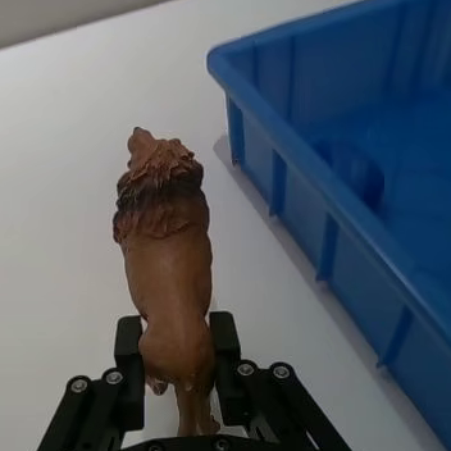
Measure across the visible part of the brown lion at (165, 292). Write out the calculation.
Actual size ≈ 7.8 cm
Endpoints: (154, 138), (173, 386)
Apparent size = √((173 - 154)² + (386 - 138)²) = 249 px
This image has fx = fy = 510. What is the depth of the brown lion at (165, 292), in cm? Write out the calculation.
Depth = focal length · actual size / apparent size = 510 · 7.8 / 249 = 16.0 cm
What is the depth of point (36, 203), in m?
0.302
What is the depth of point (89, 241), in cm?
27.9
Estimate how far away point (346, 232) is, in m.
0.180
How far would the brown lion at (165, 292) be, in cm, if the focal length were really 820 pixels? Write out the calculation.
Depth = focal length · actual size / apparent size = 820 · 7.8 / 249 = 25.7 cm
